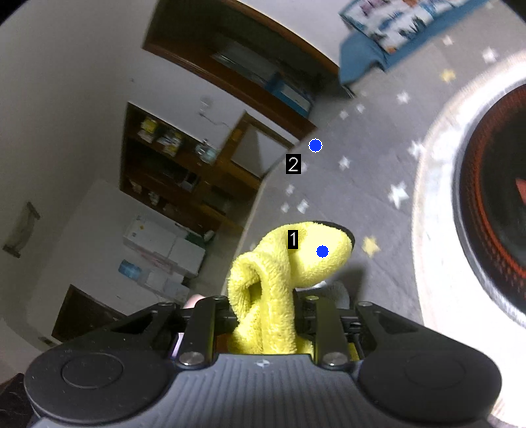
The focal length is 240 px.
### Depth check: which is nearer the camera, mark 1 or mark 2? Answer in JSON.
{"answer": "mark 1"}

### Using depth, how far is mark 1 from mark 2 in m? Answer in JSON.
{"answer_m": 0.40}

